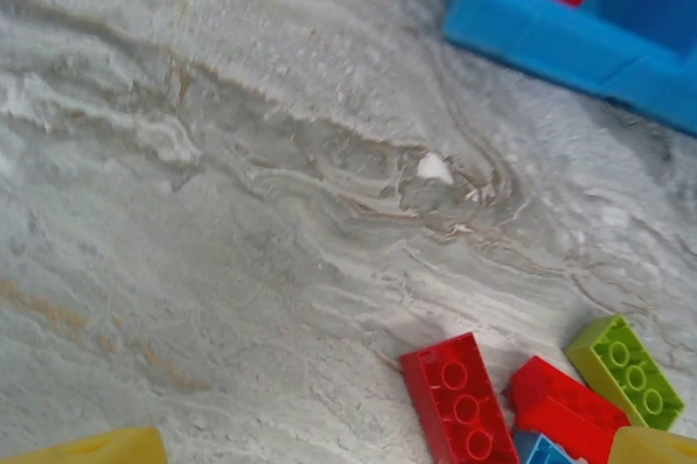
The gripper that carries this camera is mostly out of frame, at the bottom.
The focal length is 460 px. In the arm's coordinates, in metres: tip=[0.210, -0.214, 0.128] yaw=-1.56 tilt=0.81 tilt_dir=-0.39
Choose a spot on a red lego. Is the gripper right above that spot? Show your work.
Red lego: pixel (450, 385)
Where the gripper would land: (282, 432)
Offset right in the image ~ 0.070 m
Offset up in the image ~ 0.020 m
Image right, in the arm's axes = (cos(yaw), sin(yaw)) = (cos(-1.56), sin(-1.56)) = (0.011, -1.000)
Image up, in the arm's axes = (-sin(yaw), cos(yaw)) = (1.000, 0.011)
Move = offset right * image right + offset up * image up = 0.070 * (0.011, -1.000) + 0.020 * (1.000, 0.011) = (0.021, -0.070) m
Target = tip + move = (0.210, -0.214) + (0.021, -0.070) = (0.231, -0.284) m
Distance to move = sqrt(0.021**2 + (-0.070)**2) = 0.073 m
Lined up (within 0.02 m)? 0.073 >= 0.02, so no
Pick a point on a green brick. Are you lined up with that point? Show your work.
Green brick: pixel (608, 354)
Where the gripper would land: (282, 432)
Offset right in the image ~ 0.164 m
Offset up in the image ~ 0.038 m
Image right, in the arm's axes = (cos(yaw), sin(yaw)) = (cos(-1.56), sin(-1.56)) = (0.011, -1.000)
Image up, in the arm's axes = (-sin(yaw), cos(yaw)) = (1.000, 0.011)
Move = offset right * image right + offset up * image up = 0.164 * (0.011, -1.000) + 0.038 * (1.000, 0.011) = (0.040, -0.164) m
Target = tip + move = (0.210, -0.214) + (0.040, -0.164) = (0.250, -0.378) m
Distance to move = sqrt(0.040**2 + (-0.164)**2) = 0.169 m
Lined up (within 0.02 m)? 0.169 >= 0.02, so no
